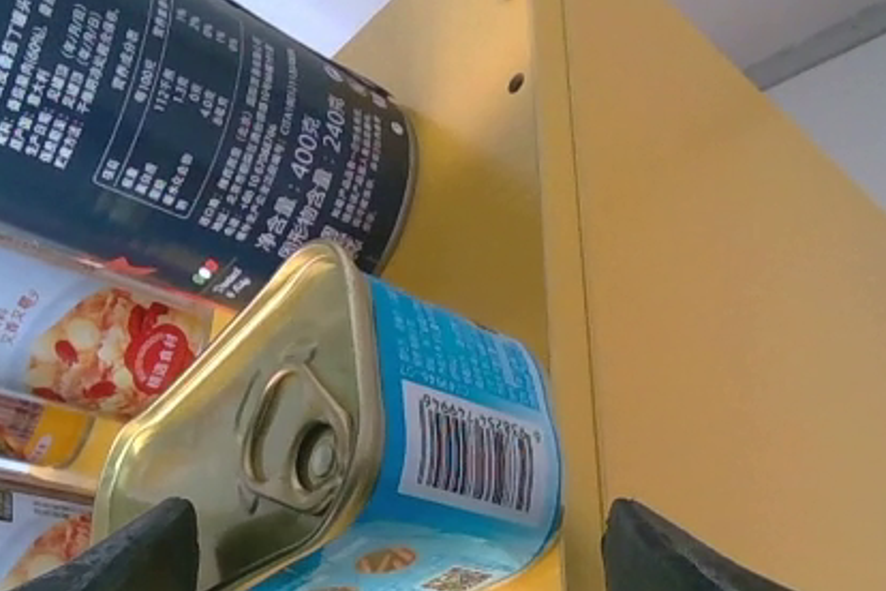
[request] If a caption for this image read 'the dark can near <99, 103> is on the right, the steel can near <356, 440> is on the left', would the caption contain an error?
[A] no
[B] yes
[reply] B
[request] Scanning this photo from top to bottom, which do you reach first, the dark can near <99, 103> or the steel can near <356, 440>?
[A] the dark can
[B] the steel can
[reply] A
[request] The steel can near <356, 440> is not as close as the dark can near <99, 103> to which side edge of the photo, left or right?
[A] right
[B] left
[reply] B
